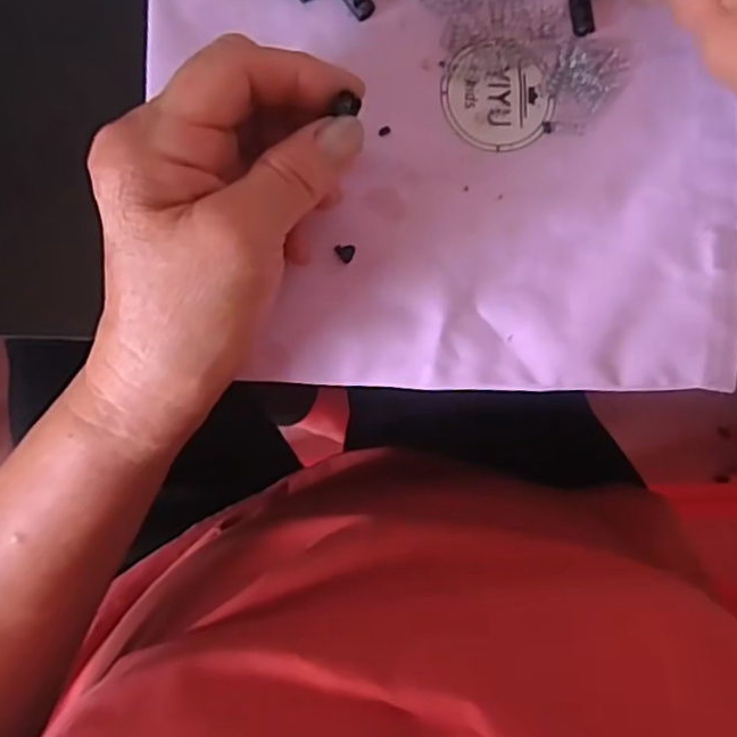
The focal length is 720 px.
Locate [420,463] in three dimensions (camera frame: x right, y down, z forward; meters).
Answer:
(0.034, 0.059, 0.464)

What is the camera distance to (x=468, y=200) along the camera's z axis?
0.293 metres

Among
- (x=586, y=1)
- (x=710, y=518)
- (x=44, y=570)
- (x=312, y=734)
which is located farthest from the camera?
(x=710, y=518)

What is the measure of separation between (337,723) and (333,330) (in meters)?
0.140

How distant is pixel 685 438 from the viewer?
1064 mm

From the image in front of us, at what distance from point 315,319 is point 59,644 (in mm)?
164

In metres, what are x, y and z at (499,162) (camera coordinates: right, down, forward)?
(0.055, -0.087, 0.295)

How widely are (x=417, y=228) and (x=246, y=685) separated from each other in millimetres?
178

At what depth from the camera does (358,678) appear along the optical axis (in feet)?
0.759

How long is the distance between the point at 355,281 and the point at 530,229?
7.7cm

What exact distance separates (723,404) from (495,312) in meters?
0.864

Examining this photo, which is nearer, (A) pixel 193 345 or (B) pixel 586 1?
(A) pixel 193 345

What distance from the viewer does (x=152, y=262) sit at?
21.5 centimetres

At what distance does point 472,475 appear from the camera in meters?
0.426

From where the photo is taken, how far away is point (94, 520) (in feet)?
0.825

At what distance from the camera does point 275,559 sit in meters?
0.315

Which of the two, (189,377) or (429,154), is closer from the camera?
(189,377)

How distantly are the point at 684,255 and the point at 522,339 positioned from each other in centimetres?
7.7

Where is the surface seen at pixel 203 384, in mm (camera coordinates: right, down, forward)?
(-53, 4, 234)

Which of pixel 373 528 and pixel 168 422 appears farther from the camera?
pixel 373 528

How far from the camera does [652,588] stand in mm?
277

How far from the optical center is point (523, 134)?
0.296 meters

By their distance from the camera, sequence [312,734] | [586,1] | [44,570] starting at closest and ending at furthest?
[312,734] < [44,570] < [586,1]
